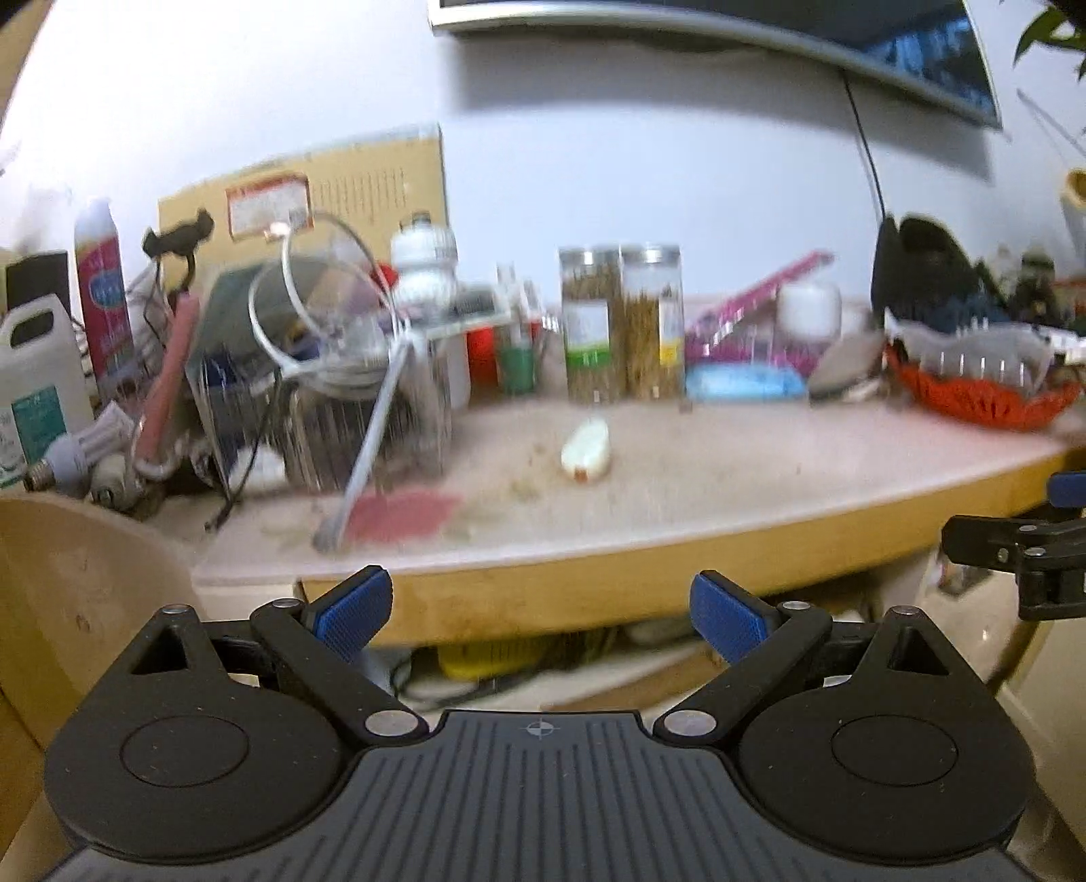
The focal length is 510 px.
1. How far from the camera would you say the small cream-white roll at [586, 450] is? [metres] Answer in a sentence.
In camera coordinates, the small cream-white roll at [586, 450] has a depth of 0.318 m.
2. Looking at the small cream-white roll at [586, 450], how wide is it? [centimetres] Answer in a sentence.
From the image, the width of the small cream-white roll at [586, 450] is estimated at 3.2 cm.
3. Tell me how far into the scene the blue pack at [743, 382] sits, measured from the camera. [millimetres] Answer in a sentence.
The estimated depth of the blue pack at [743, 382] from the camera is 466 mm.
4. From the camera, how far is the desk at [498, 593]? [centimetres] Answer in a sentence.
The desk at [498, 593] has a depth from the camera of 26.1 cm.
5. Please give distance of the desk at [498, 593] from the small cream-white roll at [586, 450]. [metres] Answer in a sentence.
A straight line from the desk at [498, 593] to the small cream-white roll at [586, 450] would be 0.108 m long.
